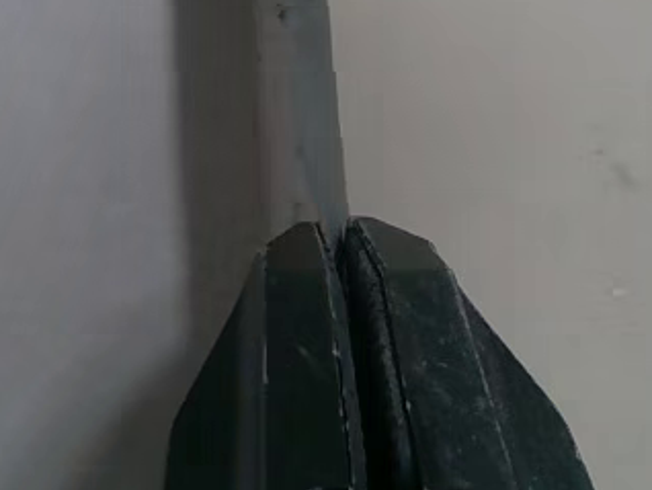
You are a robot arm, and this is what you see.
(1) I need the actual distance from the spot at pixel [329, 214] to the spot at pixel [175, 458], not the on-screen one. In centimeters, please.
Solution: 3.6 centimeters
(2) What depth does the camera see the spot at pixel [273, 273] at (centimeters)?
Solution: 7.8 centimeters
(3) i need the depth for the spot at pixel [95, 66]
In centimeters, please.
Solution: 12.0 centimeters
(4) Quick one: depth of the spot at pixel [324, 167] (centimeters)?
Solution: 9.5 centimeters
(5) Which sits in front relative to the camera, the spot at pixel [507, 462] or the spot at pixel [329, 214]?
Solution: The spot at pixel [507, 462]
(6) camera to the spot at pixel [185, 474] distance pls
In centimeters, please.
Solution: 6.2 centimeters
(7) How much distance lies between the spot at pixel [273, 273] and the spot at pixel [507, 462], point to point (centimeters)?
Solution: 2.7 centimeters
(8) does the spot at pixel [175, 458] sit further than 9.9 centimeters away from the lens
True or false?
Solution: False
